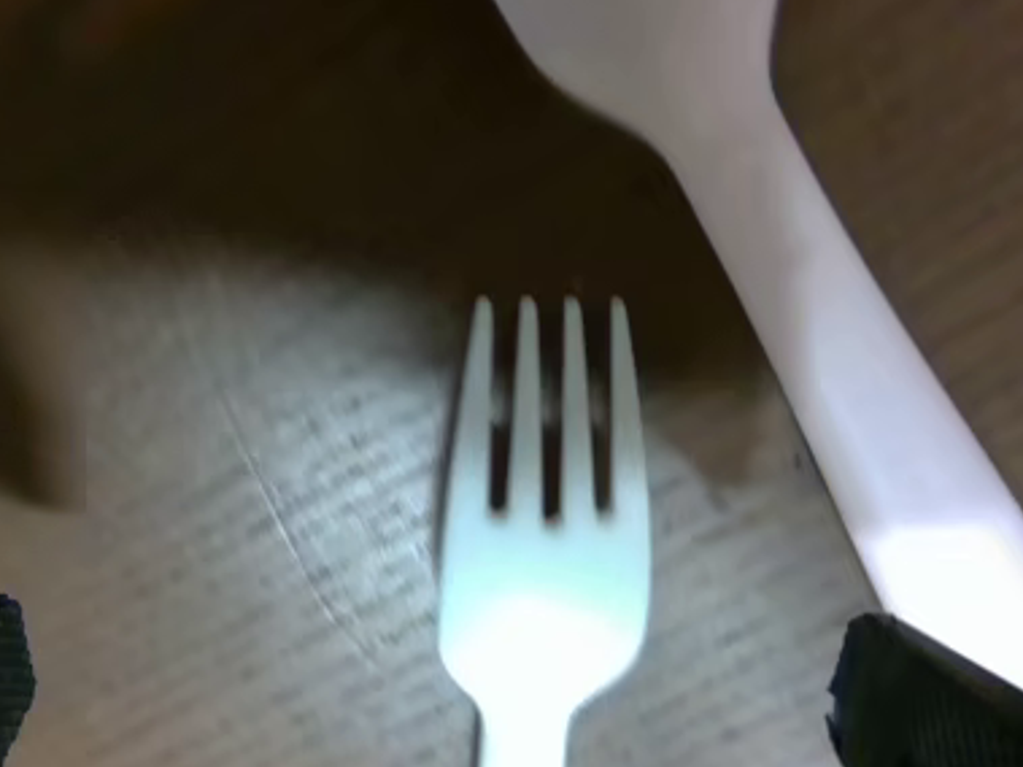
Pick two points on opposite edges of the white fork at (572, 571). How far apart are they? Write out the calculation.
Real size ~ 2.7 cm
Endpoints: (441, 571), (649, 571)
Size in the image = 649 - 441 = 208 px
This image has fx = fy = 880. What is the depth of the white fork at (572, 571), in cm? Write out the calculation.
Depth = focal length * real size / size in the image = 880 * 2.7 / 208 = 11.4 cm
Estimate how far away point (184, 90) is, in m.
0.09
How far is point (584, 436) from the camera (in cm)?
10.8
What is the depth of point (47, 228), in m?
0.10
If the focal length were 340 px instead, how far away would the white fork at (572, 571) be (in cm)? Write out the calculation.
Depth = focal length * real size / size in the image = 340 * 2.7 / 208 = 4.4 cm
